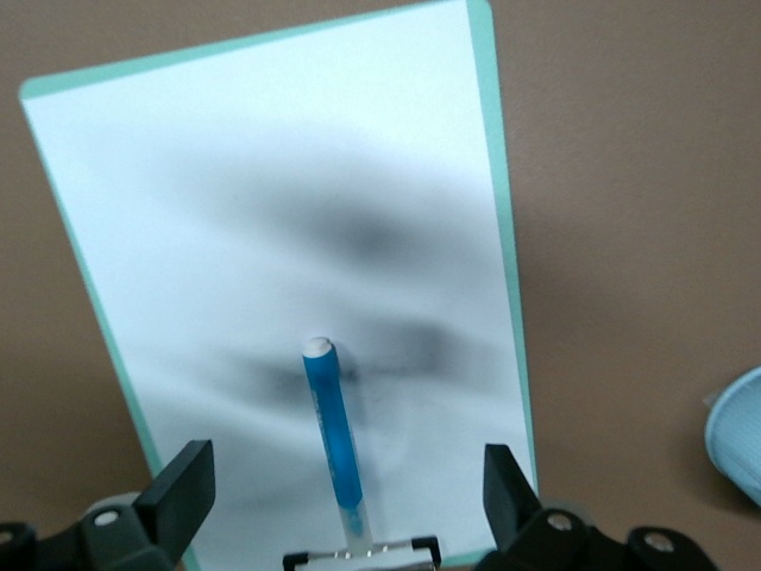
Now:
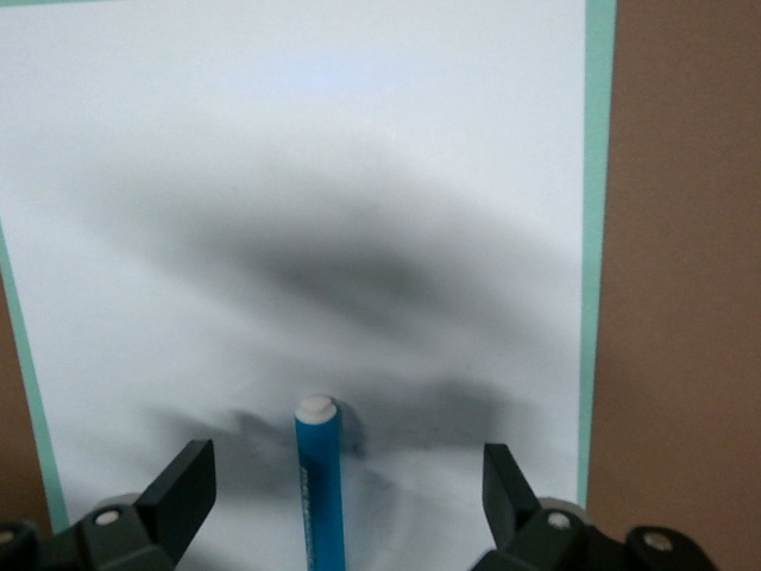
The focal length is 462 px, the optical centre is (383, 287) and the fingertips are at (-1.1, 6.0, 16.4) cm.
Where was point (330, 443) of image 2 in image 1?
[330, 371]
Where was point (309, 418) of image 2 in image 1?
[312, 353]
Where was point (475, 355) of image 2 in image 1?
[432, 297]
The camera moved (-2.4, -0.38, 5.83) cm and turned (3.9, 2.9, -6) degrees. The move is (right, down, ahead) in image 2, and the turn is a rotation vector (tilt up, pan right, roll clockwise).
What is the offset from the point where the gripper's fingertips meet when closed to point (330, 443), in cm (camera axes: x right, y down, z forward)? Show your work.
In image 1: (330, 371)
Lens distortion: small
Without the rotation = (330, 371) rotated by (-3.9, -2.9, 6) degrees = (295, 397)
Shift in y = 397 - 443 = -46 px
Pixels from centre = 397 - 287 = 110 px
Depth = (focal length * move down - pixels from centre * move ahead) / shift = (462 * (-0.38) - 110 * 5.83) / (-46) = (-175.56 - 641.3) / (-46) = -816.86 / (-46) = 17.8 cm
Right of the camera = (x - centre x) * depth / focal length = (330 - 383) * 17.8 / 462 = -2.0 cm
Down from the camera = (y - centre y) * depth / focal length = (443 - 287) * 17.8 / 462 = 6.0 cm
Offset = (right, down, depth) - fingertips = (-2.0, 6.0, 17.8) - (-1.1, 6.0, 16.4) = (-0.9, 0.0, 1.4) cm
Is that point where the fingertips would close? maybe
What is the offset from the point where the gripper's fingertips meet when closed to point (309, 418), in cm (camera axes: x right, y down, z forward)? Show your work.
In image 1: (312, 353)
Lens distortion: small
Without the rotation = (312, 353) rotated by (-3.9, -2.9, 6) degrees = (279, 377)
Shift in y = 377 - 418 = -41 px
Pixels from centre = 377 - 287 = 90 px
Depth = (focal length * move down - pixels from centre * move ahead) / shift = (462 * (-0.38) - 90 * 5.83) / (-41) = (-175.56 - 524.7) / (-41) = -700.26 / (-41) = 17.1 cm
Right of the camera = (x - centre x) * depth / focal length = (309 - 383) * 17.1 / 462 = -2.7 cm
Down from the camera = (y - centre y) * depth / focal length = (418 - 287) * 17.1 / 462 = 4.8 cm
Offset = (right, down, depth) - fingertips = (-2.7, 4.8, 17.1) - (-1.1, 6.0, 16.4) = (-1.6, -1.2, 0.7) cm
Is that point where the fingertips would close? maybe
